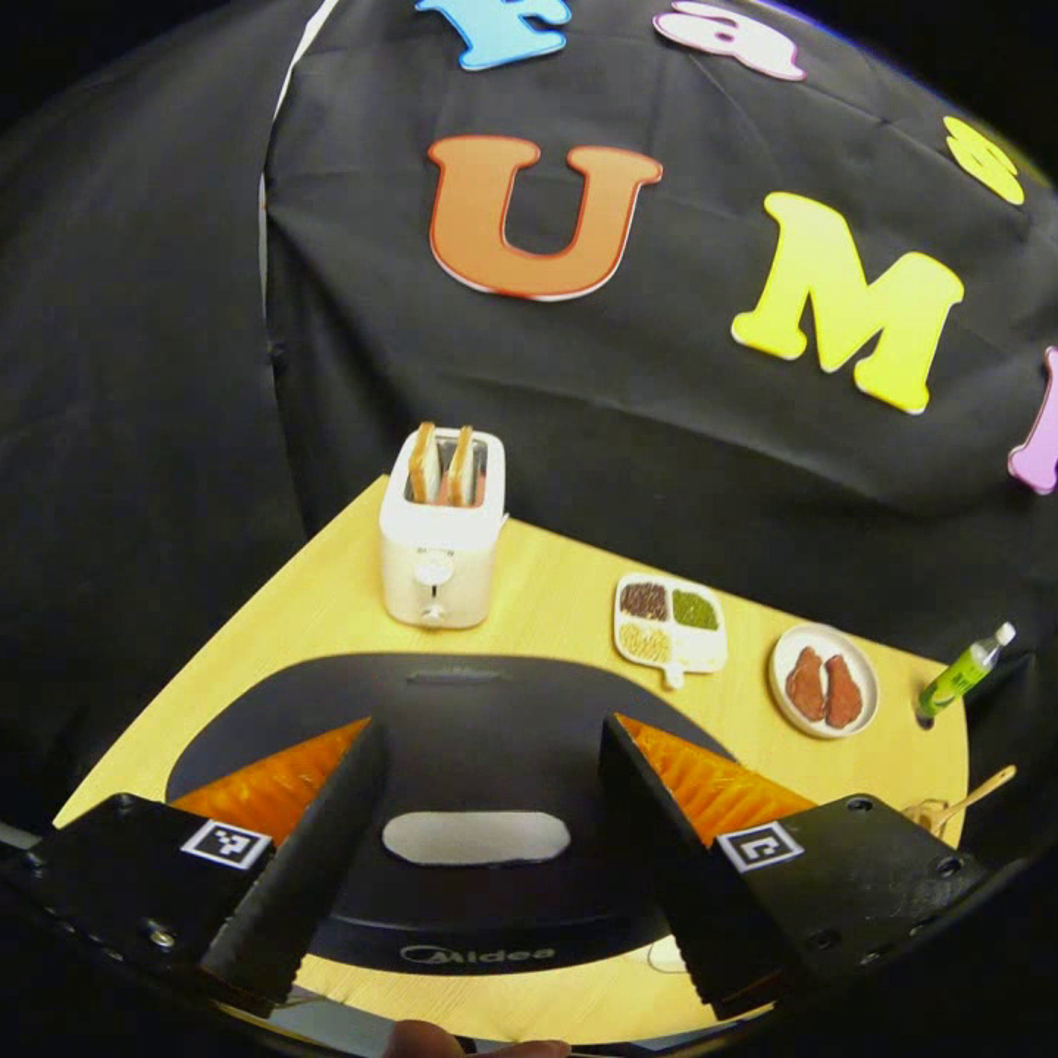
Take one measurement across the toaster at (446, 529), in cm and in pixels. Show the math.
Actual size ≈ 10.6 cm
Edges: (381, 532), (502, 528)
Apparent size = √((502 − 381)² + (532 − 528)²) = 121 px
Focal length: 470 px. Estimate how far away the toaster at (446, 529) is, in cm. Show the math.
Depth = focal length × actual size / apparent size = 470 × 10.6 / 121 = 41.2 cm
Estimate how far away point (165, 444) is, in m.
0.570
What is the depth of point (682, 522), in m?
0.701
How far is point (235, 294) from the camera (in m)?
0.541
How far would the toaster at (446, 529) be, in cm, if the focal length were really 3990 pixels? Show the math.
Depth = focal length × actual size / apparent size = 3990 × 10.6 / 121 = 349.5 cm
